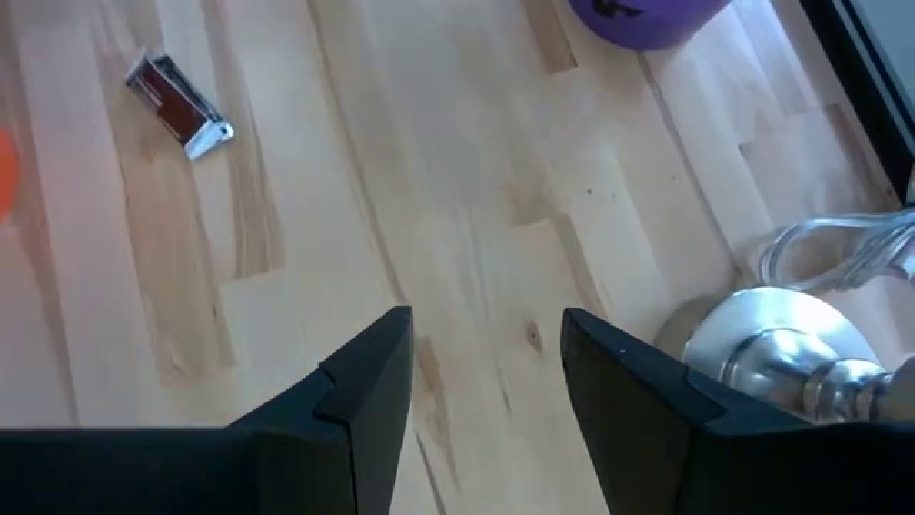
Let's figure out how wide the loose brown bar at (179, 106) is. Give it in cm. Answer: 2.8 centimeters
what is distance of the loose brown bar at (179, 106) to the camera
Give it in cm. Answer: 28.4 centimeters
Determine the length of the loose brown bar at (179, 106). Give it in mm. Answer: 74 millimeters
